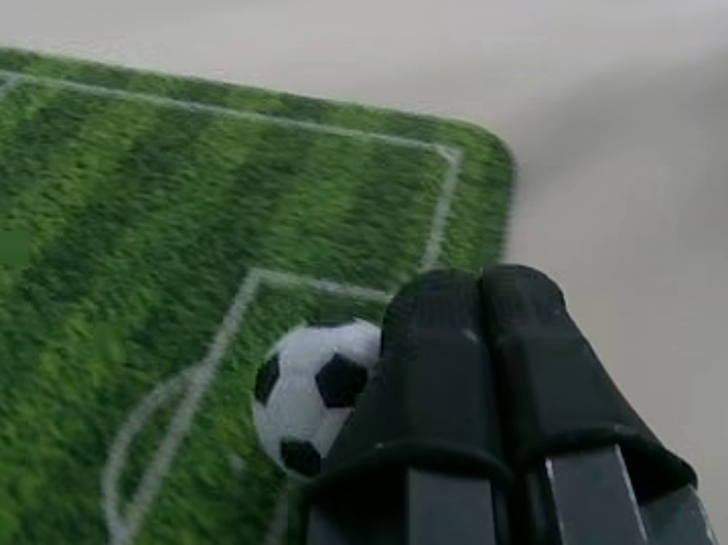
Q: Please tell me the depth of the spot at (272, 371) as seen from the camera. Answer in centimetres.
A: 11.2 centimetres
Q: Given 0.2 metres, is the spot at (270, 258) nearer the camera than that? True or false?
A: true
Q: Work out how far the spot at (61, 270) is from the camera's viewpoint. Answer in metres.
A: 0.150 metres
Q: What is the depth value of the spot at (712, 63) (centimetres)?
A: 22.1 centimetres
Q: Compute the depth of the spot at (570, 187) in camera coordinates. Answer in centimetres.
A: 17.4 centimetres
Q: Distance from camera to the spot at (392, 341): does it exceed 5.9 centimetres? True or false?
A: true
